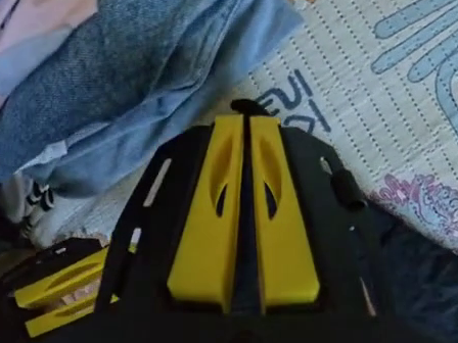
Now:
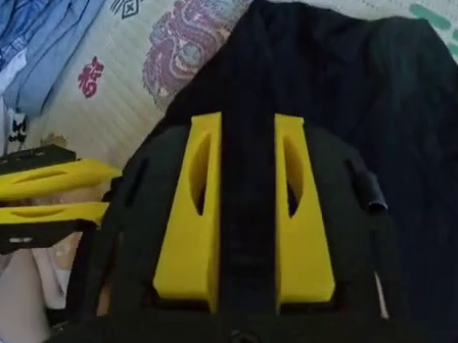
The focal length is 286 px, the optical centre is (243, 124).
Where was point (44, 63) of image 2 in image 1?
[95, 156]
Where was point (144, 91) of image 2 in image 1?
hidden
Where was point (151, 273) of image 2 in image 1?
on the gripper
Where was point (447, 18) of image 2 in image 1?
out of view
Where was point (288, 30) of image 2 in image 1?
out of view
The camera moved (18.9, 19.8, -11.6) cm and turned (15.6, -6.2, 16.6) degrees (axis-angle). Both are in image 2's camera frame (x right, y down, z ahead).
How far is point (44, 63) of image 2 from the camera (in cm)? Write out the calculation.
Same point in image 1: (95, 156)
Lens distortion: too large to triangulate
Depth ≈ 32.8 cm
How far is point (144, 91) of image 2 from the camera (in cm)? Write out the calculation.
Same point in image 1: hidden, so can't triangulate
Depth ≈ 28.2 cm
